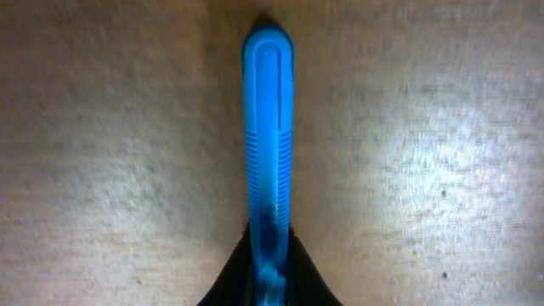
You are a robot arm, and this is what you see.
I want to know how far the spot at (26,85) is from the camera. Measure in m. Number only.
0.06
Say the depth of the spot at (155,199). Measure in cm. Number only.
8
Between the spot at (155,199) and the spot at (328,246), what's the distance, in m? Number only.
0.06
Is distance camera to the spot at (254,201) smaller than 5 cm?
no
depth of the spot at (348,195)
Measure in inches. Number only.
3
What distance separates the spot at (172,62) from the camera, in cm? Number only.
6
